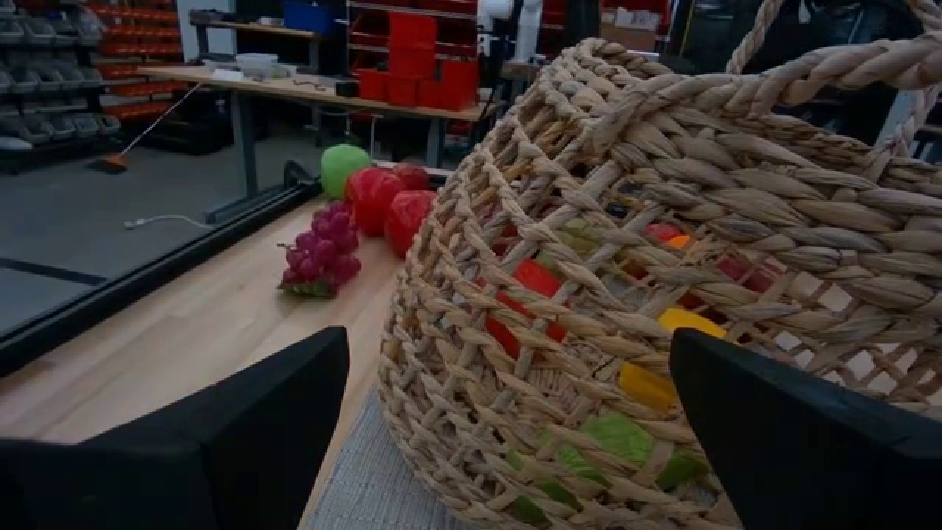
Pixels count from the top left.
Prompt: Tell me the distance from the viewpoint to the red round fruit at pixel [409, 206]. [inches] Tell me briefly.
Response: 21.0 in.

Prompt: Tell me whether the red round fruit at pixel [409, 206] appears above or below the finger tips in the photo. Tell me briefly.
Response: In the photo, the red round fruit at pixel [409, 206] is above the finger tips.

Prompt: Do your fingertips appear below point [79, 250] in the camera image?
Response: Yes.

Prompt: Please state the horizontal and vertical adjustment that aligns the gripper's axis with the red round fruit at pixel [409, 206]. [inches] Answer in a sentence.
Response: Aligning the claw with the red round fruit at pixel [409, 206] in the tool frame takes 3.3 in left and 2.4 in down.

